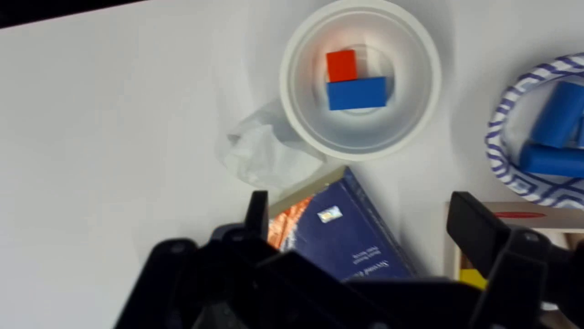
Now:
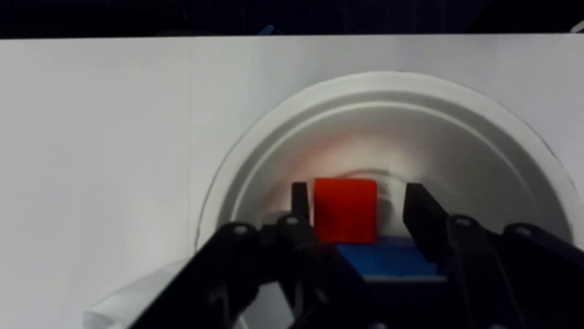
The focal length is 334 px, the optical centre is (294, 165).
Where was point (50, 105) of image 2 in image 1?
[182, 33]
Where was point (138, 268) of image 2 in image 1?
[245, 112]
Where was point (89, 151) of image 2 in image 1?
[208, 56]
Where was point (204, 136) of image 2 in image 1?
[266, 38]
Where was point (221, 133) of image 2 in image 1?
[274, 34]
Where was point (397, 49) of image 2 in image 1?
out of view
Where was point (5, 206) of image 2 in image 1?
[173, 91]
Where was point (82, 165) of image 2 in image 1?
[206, 64]
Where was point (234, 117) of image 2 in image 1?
[280, 24]
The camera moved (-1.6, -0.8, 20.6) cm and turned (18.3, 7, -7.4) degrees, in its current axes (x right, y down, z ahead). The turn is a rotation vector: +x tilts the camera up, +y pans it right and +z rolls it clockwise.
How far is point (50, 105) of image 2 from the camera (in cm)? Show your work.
Same point in image 1: (182, 33)
Lens distortion: small
Corrected for the turn = (182, 33) rotated by (-18.3, -7, 7.4) degrees = (156, 127)
Disparity in x = 156 - 50 = 106 px
Pixels from centre = 156 - 294 = -138 px
Depth = (focal length * move right - pixels from centre * move ahead) / disparity = (334 * (-1.6) - (-138) * 20.6) / 106 = (-534.4 - (-2842.8)) / 106 = 2308.4 / 106 = 21.8 cm
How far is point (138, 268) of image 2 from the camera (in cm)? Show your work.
Same point in image 1: (245, 112)
Lens distortion: small
Corrected for the turn = (245, 112) rotated by (-18.3, -7, 7.4) degrees = (203, 211)
Disparity in x = 203 - 138 = 65 px
Pixels from centre = 203 - 294 = -91 px
Depth = (focal length * move right - pixels from centre * move ahead) / disparity = (334 * (-1.6) - (-91) * 20.6) / 65 = (-534.4 - (-1874.6)) / 65 = 1340.2 / 65 = 20.6 cm
